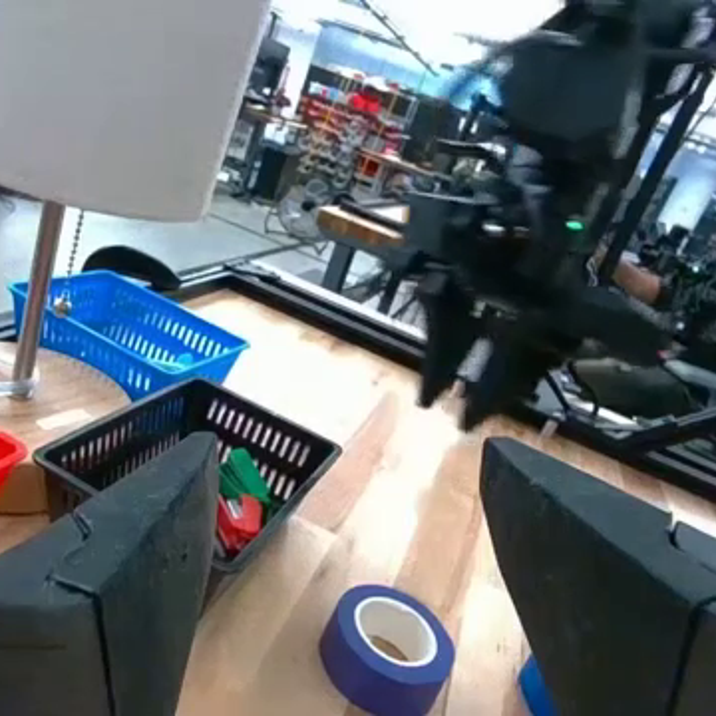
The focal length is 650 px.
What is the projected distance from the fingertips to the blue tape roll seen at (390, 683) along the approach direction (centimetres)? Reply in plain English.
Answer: 13.3 centimeters along the approach axis.
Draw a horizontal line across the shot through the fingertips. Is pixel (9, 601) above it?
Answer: No.
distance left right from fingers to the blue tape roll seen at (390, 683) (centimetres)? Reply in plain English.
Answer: 3.4 centimeters right, roughly.
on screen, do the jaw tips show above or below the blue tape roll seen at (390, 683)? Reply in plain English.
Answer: The jaw tips appear above the blue tape roll seen at (390, 683) in the image.
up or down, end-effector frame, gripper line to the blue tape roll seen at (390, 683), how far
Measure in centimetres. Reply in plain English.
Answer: You need 18.5 centimeters down.
